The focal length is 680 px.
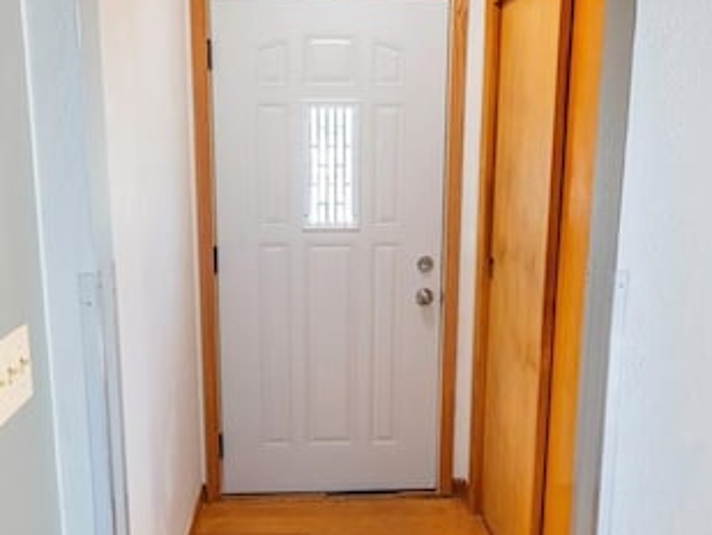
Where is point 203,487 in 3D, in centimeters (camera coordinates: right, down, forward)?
(-62, 89, 275)

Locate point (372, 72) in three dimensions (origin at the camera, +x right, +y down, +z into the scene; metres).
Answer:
(0.06, -0.72, 2.52)

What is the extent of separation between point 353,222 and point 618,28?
1.58 meters

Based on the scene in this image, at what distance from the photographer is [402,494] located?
9.29 feet

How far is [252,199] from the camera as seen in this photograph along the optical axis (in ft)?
8.49

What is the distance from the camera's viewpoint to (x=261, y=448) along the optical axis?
278 cm

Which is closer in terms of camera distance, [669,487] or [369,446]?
[669,487]

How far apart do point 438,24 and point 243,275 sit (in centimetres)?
120

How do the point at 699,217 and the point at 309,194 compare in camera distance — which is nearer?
the point at 699,217

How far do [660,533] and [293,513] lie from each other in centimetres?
171

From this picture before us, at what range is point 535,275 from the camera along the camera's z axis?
2.01 meters

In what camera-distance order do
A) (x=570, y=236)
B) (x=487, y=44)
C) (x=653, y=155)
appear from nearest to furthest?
1. (x=653, y=155)
2. (x=570, y=236)
3. (x=487, y=44)

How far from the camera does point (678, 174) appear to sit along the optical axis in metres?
1.14

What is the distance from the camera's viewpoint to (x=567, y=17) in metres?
1.76

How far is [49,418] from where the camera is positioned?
45.4 inches

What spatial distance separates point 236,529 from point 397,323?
39.1 inches

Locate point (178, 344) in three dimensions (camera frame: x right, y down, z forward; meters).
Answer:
(-0.61, 0.26, 2.32)

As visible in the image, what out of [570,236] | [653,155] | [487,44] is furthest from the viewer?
[487,44]

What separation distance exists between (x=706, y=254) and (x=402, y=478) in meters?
1.94

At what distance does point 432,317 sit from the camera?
8.89 feet

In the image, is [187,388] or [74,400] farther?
[187,388]

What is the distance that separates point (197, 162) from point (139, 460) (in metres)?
1.17

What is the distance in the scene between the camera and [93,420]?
1179mm
